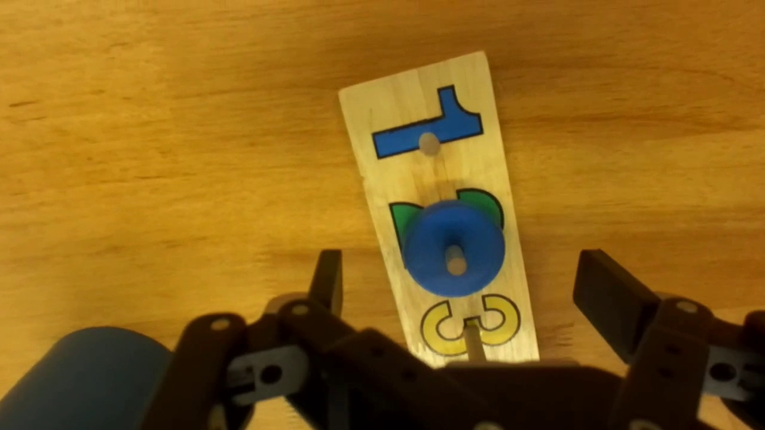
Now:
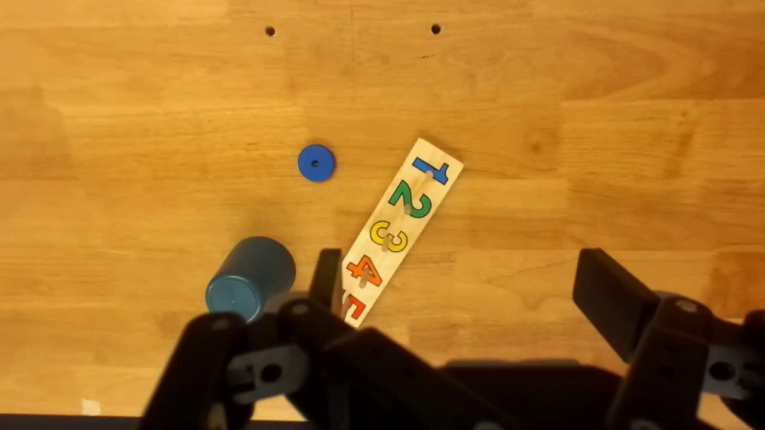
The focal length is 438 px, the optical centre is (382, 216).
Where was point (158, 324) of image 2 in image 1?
out of view
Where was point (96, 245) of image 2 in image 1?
out of view
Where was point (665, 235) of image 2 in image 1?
out of view
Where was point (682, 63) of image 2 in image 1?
out of view
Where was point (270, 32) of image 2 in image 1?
out of view
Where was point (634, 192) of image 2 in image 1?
out of view
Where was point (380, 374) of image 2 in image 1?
on the gripper
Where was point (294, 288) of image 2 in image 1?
hidden
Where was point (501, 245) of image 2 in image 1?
hidden
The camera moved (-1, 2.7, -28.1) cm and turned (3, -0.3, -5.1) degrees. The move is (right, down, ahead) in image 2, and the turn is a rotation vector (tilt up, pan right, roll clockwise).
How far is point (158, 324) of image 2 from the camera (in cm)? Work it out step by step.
Match in image 1: out of view, so can't triangulate
Depth by eye: about 52.8 cm
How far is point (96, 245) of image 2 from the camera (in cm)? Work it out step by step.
Match in image 1: out of view, so can't triangulate
Depth by eye: about 50.7 cm
